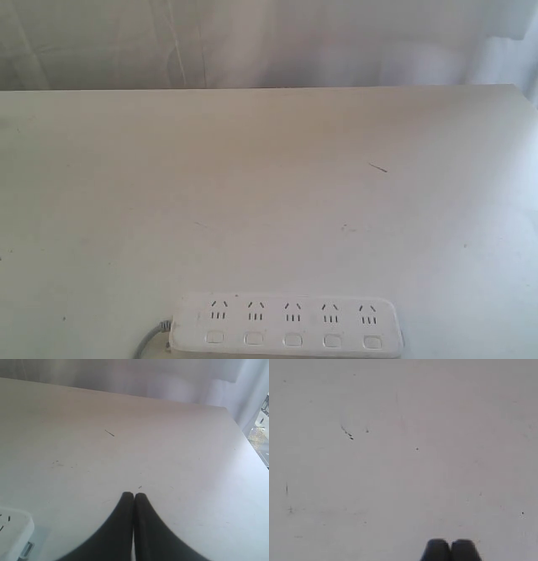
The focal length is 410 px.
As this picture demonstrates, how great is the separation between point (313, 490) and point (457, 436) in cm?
13.8

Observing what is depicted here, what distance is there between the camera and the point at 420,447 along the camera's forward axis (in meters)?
0.322

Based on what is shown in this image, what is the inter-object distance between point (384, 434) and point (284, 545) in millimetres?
118

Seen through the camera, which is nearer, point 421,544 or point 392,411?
point 421,544

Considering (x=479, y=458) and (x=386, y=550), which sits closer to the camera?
(x=386, y=550)

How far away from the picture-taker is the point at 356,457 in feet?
0.963

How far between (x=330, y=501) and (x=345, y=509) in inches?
0.41

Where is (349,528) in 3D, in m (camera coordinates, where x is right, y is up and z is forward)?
(-0.033, -0.042, 0.254)

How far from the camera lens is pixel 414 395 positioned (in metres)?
0.365

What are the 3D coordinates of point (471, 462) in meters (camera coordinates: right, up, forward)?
(0.056, -0.002, 0.331)

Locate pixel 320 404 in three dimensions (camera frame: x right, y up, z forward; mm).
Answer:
(-62, 42, 317)

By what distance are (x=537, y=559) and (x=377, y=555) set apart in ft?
0.388

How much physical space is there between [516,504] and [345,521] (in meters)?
0.138

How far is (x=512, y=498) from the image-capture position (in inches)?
12.56

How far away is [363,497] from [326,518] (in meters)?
0.030

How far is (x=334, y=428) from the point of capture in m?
0.305

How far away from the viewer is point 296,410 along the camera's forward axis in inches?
11.97

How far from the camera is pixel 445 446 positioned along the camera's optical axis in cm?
33.4

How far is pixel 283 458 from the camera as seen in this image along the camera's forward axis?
0.893 feet

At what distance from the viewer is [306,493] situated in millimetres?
261

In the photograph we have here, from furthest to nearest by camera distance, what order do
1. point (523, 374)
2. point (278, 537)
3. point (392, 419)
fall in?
1. point (523, 374)
2. point (392, 419)
3. point (278, 537)

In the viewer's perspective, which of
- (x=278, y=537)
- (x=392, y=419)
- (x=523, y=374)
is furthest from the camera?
(x=523, y=374)

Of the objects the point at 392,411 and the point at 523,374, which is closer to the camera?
the point at 392,411
